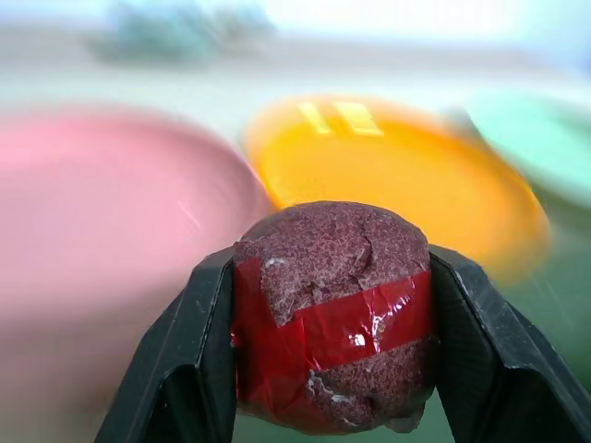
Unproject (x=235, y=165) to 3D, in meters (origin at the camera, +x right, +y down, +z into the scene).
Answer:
(-0.038, -0.036, 0.230)

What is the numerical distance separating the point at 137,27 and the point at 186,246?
37.5 centimetres

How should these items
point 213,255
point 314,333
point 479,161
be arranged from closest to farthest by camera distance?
point 314,333
point 213,255
point 479,161

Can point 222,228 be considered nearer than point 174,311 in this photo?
No

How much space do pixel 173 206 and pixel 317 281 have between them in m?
0.16

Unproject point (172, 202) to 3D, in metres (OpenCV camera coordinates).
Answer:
(-0.073, -0.012, 0.217)

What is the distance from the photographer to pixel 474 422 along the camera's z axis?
0.06m

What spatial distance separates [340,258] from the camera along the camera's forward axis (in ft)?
0.25

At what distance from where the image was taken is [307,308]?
0.07 m

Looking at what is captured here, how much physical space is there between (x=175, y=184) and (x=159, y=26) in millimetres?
310

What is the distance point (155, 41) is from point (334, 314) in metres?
0.44

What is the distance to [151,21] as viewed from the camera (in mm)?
448

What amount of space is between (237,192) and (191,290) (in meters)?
0.15

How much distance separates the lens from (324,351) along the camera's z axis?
68mm

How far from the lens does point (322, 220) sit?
85 mm

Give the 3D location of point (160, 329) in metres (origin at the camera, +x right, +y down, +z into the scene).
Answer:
(-0.025, 0.020, 0.067)

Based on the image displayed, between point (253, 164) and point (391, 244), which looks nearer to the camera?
point (391, 244)

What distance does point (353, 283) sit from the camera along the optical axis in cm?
7.2

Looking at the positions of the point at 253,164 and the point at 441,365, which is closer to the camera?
the point at 441,365

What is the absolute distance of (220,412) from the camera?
66 mm

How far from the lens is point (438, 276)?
7.8 cm

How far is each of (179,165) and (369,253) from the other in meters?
0.19

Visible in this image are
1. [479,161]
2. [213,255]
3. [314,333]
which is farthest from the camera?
[479,161]
